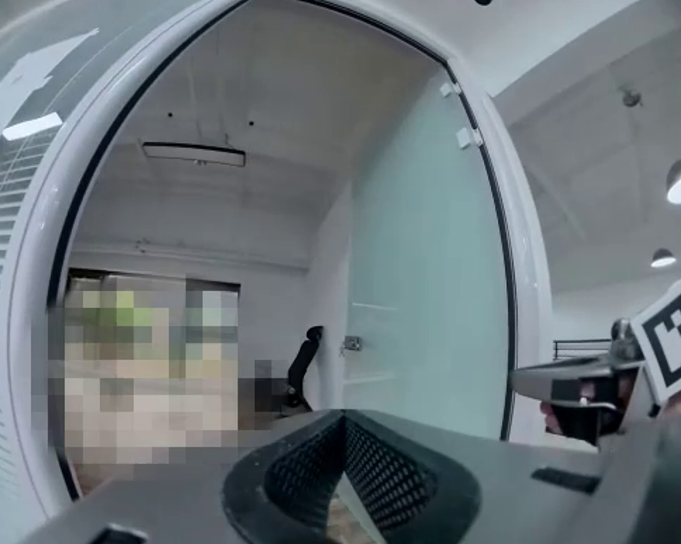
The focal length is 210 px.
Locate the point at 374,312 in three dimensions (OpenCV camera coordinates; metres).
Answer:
(0.174, 0.204, 1.043)

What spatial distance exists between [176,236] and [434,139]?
3.734 m

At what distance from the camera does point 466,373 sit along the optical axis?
541mm

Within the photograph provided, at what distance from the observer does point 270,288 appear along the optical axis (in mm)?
3424

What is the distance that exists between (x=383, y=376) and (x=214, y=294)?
3.420m

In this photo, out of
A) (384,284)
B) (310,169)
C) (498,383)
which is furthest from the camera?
(310,169)

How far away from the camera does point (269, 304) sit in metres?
3.355

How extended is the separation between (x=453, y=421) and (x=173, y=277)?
4101 millimetres

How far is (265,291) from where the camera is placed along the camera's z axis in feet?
11.111

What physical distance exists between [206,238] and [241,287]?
1000 millimetres

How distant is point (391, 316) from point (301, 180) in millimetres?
2973

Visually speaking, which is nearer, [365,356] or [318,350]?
[365,356]

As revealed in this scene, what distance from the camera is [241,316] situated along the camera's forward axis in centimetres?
318.1

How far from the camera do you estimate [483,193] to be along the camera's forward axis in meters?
0.595

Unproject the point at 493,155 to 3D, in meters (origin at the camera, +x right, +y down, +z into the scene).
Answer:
(0.495, -0.400, 0.582)

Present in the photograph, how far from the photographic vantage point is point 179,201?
10.175 feet

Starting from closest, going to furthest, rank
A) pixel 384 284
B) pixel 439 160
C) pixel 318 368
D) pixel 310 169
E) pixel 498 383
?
pixel 498 383 → pixel 439 160 → pixel 384 284 → pixel 318 368 → pixel 310 169

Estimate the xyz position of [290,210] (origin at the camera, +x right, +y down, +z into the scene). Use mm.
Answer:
(-881, -1114, 3721)

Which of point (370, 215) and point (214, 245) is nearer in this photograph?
point (370, 215)

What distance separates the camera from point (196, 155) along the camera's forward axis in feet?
6.622

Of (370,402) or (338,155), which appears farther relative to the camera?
(338,155)

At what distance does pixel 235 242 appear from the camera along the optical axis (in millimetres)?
3293

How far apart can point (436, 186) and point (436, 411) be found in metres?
0.844
